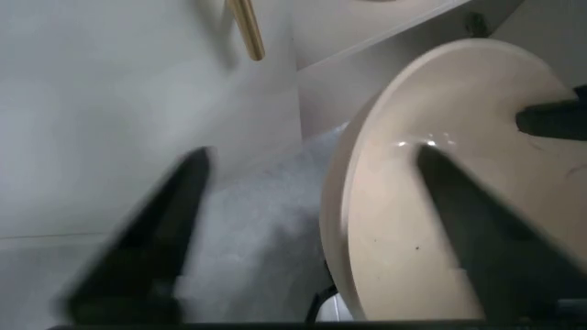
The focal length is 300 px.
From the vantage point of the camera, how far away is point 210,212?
666 millimetres

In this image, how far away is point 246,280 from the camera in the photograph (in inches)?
25.50

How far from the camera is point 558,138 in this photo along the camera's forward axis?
0.457 feet

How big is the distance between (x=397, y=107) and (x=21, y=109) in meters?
0.209

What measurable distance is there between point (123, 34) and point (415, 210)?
7.18 inches

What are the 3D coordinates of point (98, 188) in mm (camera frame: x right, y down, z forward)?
(-208, 20, 322)

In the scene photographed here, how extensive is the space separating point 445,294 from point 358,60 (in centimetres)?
52.2

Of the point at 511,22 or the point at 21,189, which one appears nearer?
the point at 21,189

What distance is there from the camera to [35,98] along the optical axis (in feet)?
0.545

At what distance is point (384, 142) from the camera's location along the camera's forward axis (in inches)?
6.48

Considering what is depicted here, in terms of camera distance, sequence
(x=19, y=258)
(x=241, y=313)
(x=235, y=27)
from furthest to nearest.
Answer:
(x=241, y=313)
(x=19, y=258)
(x=235, y=27)

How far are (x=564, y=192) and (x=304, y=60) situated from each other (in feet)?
0.832

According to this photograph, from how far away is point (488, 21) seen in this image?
18.22 inches

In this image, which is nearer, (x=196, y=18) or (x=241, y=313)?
(x=196, y=18)

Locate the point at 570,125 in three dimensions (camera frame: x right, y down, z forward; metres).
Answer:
(0.125, -0.020, 0.132)

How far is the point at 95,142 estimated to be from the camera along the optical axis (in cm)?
23.7

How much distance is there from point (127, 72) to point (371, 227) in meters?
0.169

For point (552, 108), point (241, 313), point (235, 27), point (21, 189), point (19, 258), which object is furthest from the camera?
point (241, 313)

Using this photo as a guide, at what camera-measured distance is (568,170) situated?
0.141m

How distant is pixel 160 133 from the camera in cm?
26.9

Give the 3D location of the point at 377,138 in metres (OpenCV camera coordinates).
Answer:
(0.047, -0.017, 0.163)

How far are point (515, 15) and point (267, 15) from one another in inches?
16.15

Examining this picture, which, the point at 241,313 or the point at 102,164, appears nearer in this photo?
the point at 102,164
